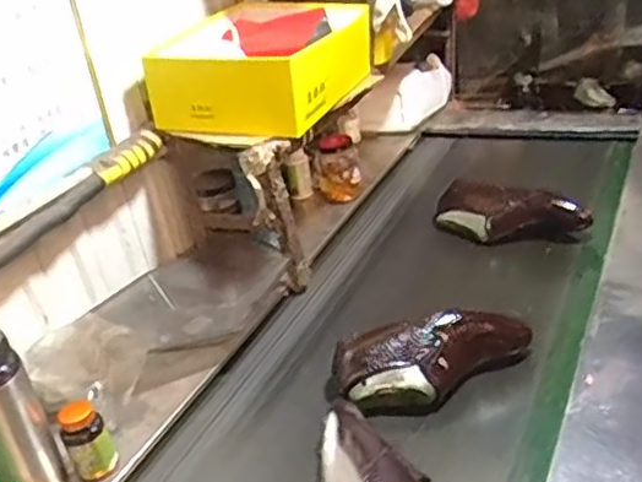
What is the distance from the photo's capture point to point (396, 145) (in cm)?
152.1

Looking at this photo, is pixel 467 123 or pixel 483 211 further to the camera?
pixel 467 123

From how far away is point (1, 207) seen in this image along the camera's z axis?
3.028ft

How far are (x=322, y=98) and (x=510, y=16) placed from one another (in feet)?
1.902

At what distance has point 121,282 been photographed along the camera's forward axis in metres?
1.163

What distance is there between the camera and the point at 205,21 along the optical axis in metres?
1.217

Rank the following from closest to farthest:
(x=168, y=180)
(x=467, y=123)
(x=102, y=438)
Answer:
(x=102, y=438), (x=168, y=180), (x=467, y=123)

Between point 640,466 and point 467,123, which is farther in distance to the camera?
point 467,123

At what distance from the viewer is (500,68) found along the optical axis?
154.8 centimetres

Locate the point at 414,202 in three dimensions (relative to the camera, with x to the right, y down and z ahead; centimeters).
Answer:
(18.4, -7.5, 142.5)

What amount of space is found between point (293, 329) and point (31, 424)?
47.2 centimetres

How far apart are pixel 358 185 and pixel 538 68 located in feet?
1.542

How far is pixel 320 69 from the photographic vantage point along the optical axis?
3.510ft

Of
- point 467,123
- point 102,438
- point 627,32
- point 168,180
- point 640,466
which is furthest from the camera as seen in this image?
point 467,123

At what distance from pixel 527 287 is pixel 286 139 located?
1.628 ft

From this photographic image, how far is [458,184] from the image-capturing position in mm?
1248

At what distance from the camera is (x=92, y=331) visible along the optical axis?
3.261 feet

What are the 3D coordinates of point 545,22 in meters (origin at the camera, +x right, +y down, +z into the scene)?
(0.441, -0.428, 1.431)

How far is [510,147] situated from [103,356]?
34.24 inches

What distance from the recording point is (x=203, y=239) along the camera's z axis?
1.218m

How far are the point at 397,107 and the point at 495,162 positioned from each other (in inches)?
9.72

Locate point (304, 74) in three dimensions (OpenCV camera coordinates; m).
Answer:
(-0.024, -0.238, 1.035)

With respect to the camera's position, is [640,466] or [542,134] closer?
[640,466]
